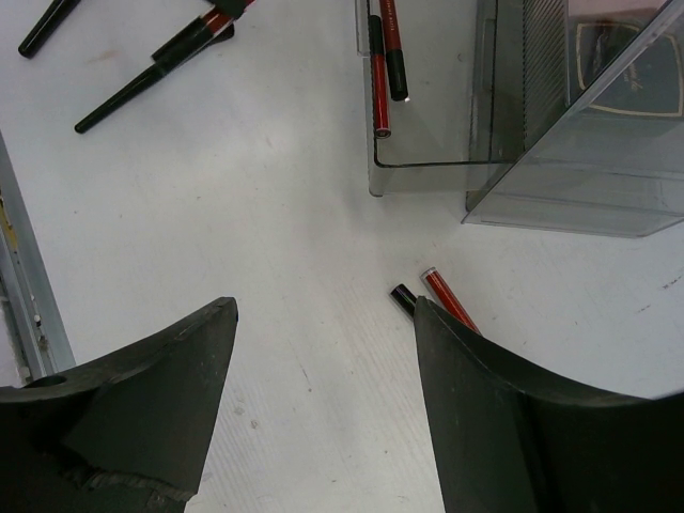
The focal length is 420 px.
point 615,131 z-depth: 227 millimeters.
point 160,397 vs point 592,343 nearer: Point 160,397.
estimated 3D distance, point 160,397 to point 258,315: 247 millimeters.
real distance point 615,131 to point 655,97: 43 millimeters.
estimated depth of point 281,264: 345 millimeters.
